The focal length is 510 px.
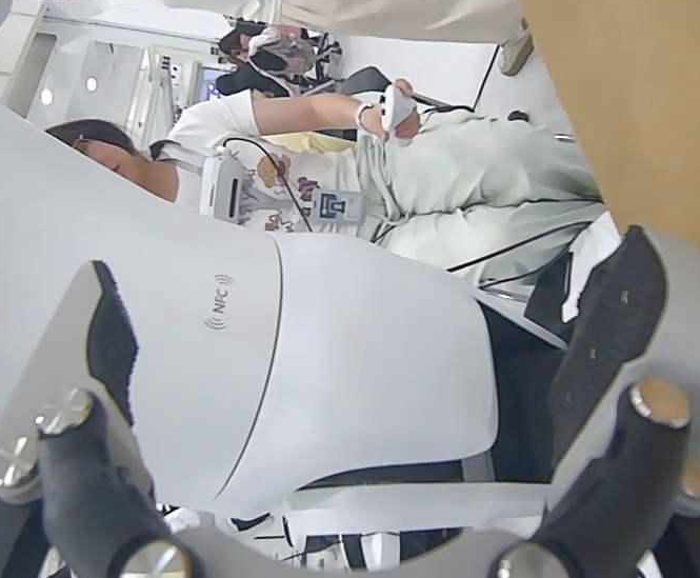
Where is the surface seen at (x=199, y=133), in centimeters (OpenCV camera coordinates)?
(-35.0, -34.9, 111.9)

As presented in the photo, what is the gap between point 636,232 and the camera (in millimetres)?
94

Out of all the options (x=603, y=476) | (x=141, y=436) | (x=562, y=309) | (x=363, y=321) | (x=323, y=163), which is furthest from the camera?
(x=323, y=163)

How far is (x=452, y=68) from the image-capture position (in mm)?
2087

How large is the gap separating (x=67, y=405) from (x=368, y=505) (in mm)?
336

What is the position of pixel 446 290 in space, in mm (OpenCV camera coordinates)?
(78, 2, 430)

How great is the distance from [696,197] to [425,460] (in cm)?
28.7

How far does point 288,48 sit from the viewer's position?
12.159ft

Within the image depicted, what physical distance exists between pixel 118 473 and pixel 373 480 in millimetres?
328

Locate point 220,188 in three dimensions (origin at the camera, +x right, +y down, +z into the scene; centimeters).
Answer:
(-27.7, -20.5, 103.9)

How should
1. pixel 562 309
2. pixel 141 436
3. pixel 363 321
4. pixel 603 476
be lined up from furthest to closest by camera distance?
1. pixel 562 309
2. pixel 363 321
3. pixel 141 436
4. pixel 603 476

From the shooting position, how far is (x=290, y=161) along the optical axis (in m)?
1.093

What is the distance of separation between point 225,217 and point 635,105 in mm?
989

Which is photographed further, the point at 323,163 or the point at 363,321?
the point at 323,163

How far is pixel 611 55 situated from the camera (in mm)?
161

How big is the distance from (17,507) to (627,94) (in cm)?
18.7

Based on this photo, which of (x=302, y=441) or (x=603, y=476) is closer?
(x=603, y=476)

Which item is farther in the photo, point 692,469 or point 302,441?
point 302,441

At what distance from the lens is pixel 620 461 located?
70 mm

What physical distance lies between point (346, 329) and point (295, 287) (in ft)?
0.151

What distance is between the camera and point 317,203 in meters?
1.077

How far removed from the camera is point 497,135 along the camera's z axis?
33.42 inches

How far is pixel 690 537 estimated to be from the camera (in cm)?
7.5
